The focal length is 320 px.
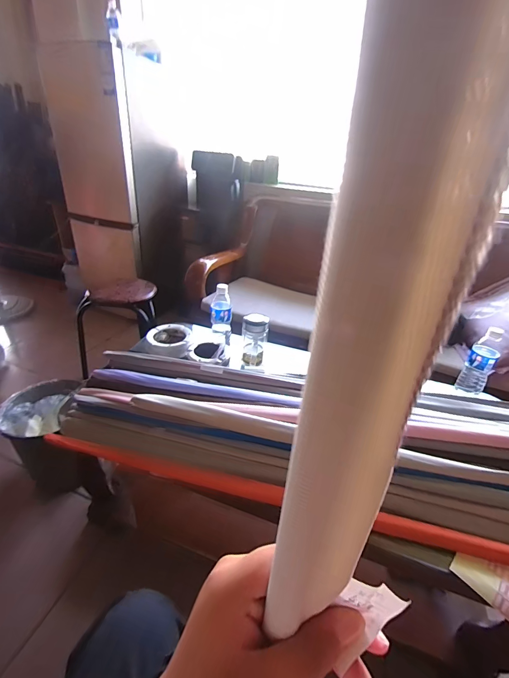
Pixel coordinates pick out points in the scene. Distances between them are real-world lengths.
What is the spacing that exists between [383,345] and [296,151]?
7.033 feet

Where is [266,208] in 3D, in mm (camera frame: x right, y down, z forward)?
(73, -796, 1945)

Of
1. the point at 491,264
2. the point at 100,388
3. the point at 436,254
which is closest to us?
the point at 436,254

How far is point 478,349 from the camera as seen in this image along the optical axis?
2.801ft

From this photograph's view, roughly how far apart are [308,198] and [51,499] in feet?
6.547

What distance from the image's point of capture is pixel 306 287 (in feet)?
7.469

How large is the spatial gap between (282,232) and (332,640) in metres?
2.083

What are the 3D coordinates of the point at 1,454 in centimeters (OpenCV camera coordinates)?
(-95.8, 43.7, 120.9)

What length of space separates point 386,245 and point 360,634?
0.625ft

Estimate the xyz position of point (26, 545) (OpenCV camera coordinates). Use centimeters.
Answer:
(-68.6, 62.0, 95.8)

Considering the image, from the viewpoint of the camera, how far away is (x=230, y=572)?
0.547 ft

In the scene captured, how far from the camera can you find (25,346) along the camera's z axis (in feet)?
7.021

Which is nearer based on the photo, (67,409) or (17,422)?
(67,409)

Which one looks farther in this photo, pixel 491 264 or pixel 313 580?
pixel 491 264

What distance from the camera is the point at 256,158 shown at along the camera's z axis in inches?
72.45

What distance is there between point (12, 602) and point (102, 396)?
2.081 feet

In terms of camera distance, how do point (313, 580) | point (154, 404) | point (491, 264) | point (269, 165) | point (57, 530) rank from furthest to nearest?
point (269, 165) > point (491, 264) > point (57, 530) > point (154, 404) > point (313, 580)

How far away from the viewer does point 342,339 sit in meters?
0.078

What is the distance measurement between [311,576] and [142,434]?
31.12 inches

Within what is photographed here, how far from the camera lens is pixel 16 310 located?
214.3 centimetres

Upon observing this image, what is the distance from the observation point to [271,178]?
1.934m

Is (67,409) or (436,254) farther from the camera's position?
(67,409)

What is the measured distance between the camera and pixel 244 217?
1930mm
